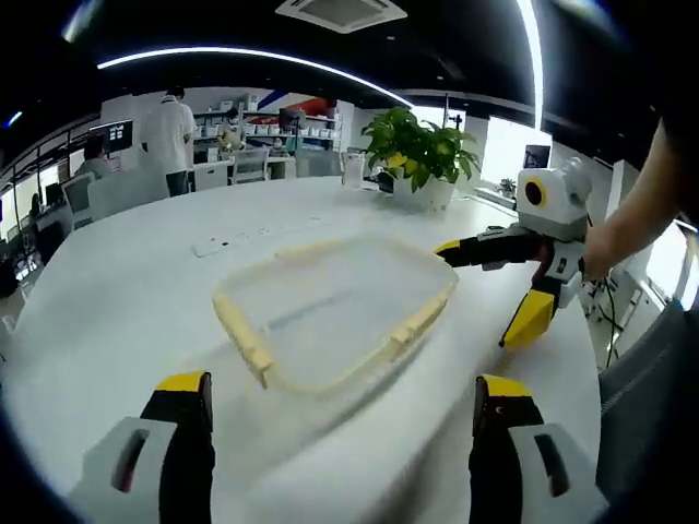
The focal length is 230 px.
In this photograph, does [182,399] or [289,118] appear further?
[289,118]

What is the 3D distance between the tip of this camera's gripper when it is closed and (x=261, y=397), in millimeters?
72

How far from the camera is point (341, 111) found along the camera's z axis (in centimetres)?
568.3

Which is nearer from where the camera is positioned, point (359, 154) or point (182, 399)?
point (182, 399)

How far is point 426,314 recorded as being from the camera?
12.9 cm

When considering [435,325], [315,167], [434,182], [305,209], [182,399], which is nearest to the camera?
[182,399]

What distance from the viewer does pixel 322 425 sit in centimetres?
12.9

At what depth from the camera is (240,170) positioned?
99.57 inches

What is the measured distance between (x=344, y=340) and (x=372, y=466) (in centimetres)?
11.6

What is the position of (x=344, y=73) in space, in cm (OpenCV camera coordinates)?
(-1.5, -421.1, 360.7)

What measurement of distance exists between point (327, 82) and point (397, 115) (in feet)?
18.967

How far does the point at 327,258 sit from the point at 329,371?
0.316ft

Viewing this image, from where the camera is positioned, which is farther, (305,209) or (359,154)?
(359,154)

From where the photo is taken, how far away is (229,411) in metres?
0.125

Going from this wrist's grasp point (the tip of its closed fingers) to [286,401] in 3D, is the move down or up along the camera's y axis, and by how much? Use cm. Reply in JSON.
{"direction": "down", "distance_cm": 4.2}

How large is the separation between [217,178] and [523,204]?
2978 mm

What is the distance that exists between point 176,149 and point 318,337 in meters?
2.407

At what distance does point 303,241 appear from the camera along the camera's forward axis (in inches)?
14.96

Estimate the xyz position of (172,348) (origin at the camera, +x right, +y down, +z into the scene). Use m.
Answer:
(-0.157, 0.071, 0.157)

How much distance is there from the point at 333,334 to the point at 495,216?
1040mm

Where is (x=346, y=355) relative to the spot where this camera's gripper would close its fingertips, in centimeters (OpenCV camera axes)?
(0.4, 2.1, 6.2)

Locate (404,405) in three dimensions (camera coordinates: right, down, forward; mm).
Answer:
(44, 100, 147)

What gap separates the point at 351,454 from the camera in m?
0.111

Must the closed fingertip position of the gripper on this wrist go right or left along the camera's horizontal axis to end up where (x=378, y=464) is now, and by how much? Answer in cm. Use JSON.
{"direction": "right", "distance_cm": 2.3}

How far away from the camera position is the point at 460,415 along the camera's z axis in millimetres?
136

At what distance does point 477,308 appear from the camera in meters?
0.263

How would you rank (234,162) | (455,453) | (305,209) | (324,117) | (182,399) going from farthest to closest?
(324,117) → (234,162) → (305,209) → (455,453) → (182,399)
